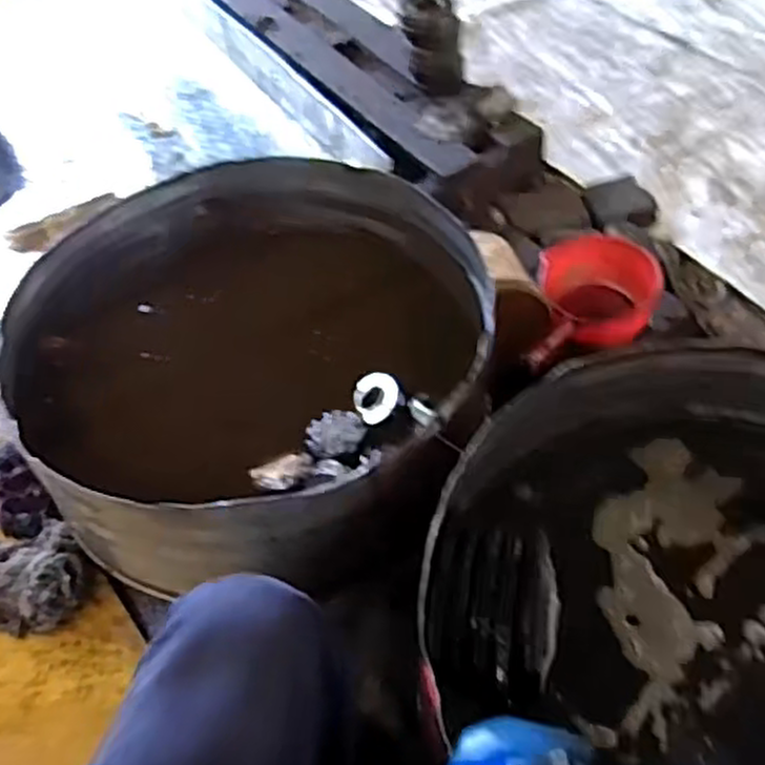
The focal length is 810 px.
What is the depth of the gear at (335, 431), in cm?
84.2
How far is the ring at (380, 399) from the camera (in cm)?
86.7
